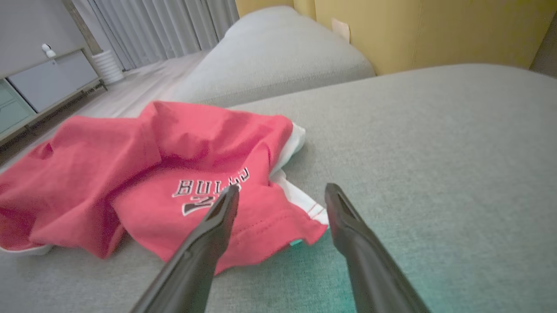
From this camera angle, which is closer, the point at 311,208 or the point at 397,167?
the point at 311,208

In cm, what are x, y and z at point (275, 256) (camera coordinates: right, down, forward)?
(-0.2, 5.1, 13.4)

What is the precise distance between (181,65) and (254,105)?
2966 millimetres

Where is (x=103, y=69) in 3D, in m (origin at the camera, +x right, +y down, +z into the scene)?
(-2.205, -1.323, 2.616)

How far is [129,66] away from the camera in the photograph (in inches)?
131.65

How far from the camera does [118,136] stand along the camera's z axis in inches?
6.49

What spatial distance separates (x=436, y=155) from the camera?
0.17 meters

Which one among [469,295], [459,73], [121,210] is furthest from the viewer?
[459,73]

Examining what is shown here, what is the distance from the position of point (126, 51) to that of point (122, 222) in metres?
4.26

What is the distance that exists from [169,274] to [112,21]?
4349mm

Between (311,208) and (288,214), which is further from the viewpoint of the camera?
(311,208)

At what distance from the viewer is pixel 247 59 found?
0.61 meters

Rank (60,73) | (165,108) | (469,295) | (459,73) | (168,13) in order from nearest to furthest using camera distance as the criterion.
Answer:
(469,295), (165,108), (459,73), (60,73), (168,13)

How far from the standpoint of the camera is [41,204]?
161mm

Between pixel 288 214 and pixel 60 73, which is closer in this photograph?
pixel 288 214

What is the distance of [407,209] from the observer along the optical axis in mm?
141

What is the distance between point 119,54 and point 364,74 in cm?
414.0

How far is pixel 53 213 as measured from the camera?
160 millimetres

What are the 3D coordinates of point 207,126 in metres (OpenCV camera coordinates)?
(-0.066, -0.044, 0.200)

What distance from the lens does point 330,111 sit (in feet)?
0.84

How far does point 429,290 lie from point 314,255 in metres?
0.06

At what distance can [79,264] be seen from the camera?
0.16 m

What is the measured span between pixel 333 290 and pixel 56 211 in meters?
0.21
